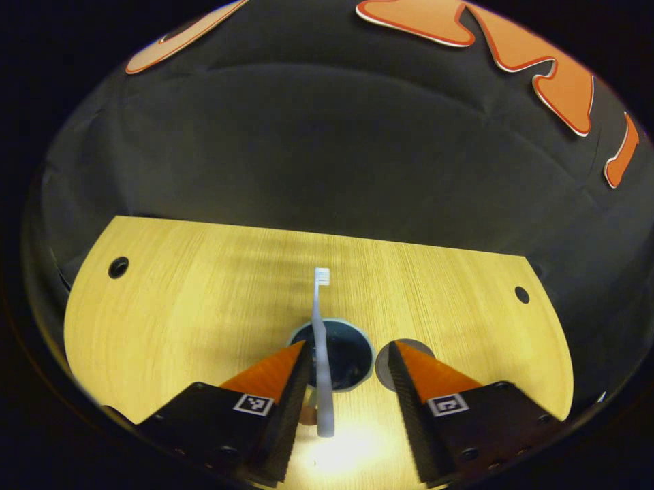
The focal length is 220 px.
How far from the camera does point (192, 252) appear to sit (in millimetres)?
365

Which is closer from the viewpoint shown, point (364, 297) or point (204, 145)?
point (204, 145)

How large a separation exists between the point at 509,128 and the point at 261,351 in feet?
1.69

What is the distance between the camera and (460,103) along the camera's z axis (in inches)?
6.97

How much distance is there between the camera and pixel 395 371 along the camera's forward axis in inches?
4.25

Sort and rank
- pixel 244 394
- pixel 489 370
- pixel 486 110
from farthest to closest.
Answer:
pixel 489 370, pixel 486 110, pixel 244 394

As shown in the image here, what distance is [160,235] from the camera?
1.240ft

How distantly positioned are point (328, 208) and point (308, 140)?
0.462 feet

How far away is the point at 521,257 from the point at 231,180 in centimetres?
77.9

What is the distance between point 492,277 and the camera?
40.5 centimetres

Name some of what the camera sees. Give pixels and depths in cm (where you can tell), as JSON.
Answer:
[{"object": "white toothbrush", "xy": [319, 320]}, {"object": "cup", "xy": [346, 356]}, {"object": "dark round coaster", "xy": [384, 370]}, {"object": "wooden desktop", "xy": [182, 292], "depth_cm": 30.3}]

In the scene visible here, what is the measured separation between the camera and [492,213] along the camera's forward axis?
32.8 centimetres

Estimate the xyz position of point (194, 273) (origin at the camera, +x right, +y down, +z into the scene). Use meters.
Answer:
(-0.238, 0.054, 0.334)

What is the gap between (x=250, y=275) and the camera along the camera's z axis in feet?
1.15

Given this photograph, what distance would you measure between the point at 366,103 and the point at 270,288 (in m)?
0.33

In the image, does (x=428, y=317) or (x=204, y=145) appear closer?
(x=204, y=145)

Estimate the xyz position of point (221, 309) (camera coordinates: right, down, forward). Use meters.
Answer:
(-0.167, 0.112, 0.297)

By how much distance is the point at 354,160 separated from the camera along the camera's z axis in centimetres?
27.9
